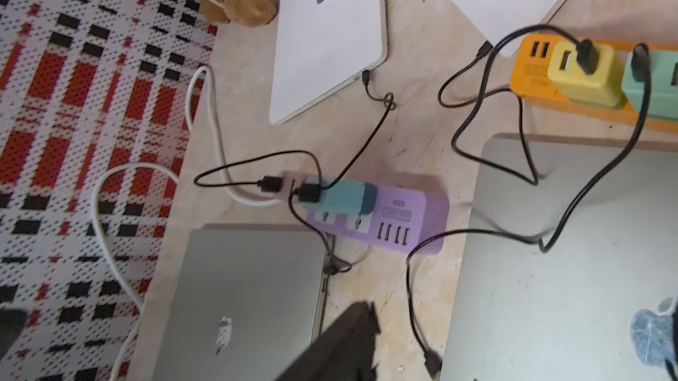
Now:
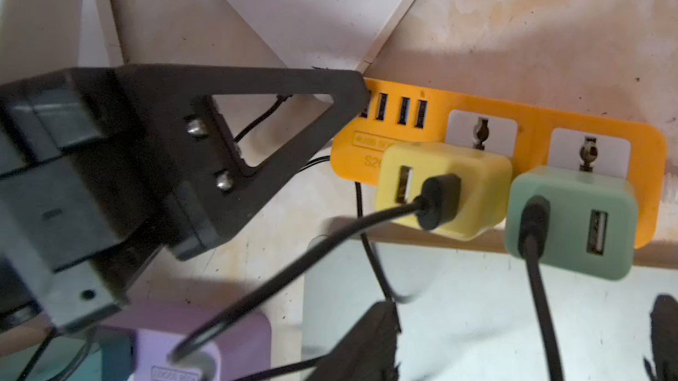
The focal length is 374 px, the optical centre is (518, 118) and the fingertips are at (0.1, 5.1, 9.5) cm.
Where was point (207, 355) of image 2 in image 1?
[417, 199]
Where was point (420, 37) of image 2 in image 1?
[570, 19]
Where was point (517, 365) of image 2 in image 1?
[620, 221]
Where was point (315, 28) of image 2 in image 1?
[506, 16]
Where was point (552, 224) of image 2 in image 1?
[650, 71]
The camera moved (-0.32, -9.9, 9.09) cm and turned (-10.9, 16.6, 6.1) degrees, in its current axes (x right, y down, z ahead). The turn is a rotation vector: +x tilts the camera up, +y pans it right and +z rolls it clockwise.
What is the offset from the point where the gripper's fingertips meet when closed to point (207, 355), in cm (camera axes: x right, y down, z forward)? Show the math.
In image 1: (417, 199)
Lens distortion: small
Corrected for the turn = (417, 199) rotated by (10.9, -16.6, -6.1) degrees = (299, 149)
Disparity in y = 149 - 355 = -206 px
Pixels from centre = 149 - 118 = 31 px
Depth = (focal length * move down - pixels from centre * move ahead) / disparity = (374 * (-9.9) - 31 * 9.09) / (-206) = (-3702.6 - 281.79) / (-206) = -3984.39 / (-206) = 19.3 cm
Right of the camera: about -16.1 cm
Down from the camera: about 11.4 cm
Offset = (right, down, depth) - fingertips = (-16.1, 11.4, 19.3) - (0.1, 5.1, 9.5) = (-16.2, 6.3, 9.8) cm
Would closing now pinch that exact spot? no
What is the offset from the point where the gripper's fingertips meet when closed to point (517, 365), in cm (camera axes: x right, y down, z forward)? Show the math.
In image 1: (620, 221)
Lens distortion: small
Corrected for the turn = (620, 221) rotated by (10.9, -16.6, -6.1) degrees = (514, 140)
Disparity in y = 140 - 365 = -225 px
Pixels from centre = 140 - 118 = 22 px
Depth = (focal length * move down - pixels from centre * move ahead) / disparity = (374 * (-9.9) - 22 * 9.09) / (-225) = (-3702.6 - 199.98) / (-225) = -3902.58 / (-225) = 17.3 cm
Right of the camera: about -0.1 cm
Down from the camera: about 10.7 cm
Offset = (right, down, depth) - fingertips = (-0.1, 10.7, 17.3) - (0.1, 5.1, 9.5) = (-0.2, 5.6, 7.8) cm
Would closing now pinch that exact spot? no
